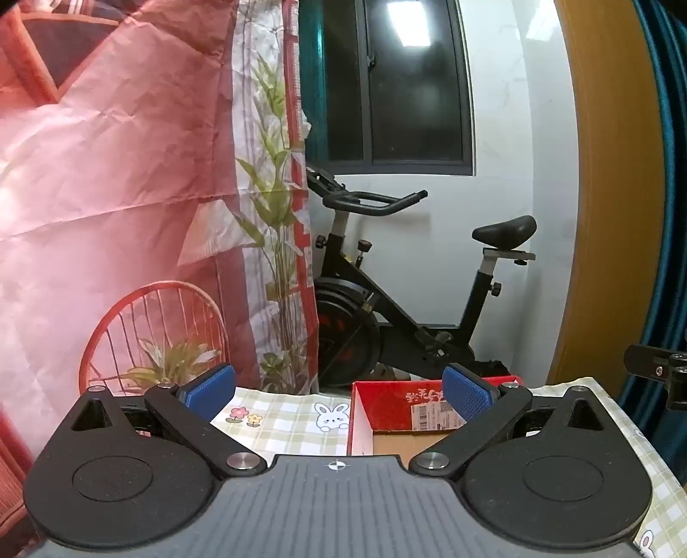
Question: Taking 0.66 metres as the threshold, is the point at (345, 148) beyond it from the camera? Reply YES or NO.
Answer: YES

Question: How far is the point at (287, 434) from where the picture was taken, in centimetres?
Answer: 58.6 centimetres

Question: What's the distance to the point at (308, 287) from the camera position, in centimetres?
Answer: 116.8 centimetres

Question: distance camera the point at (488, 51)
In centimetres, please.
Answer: 102.8 centimetres

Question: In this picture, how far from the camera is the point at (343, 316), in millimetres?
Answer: 1307 millimetres

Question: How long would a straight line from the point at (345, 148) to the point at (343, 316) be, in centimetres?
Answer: 87.9 centimetres

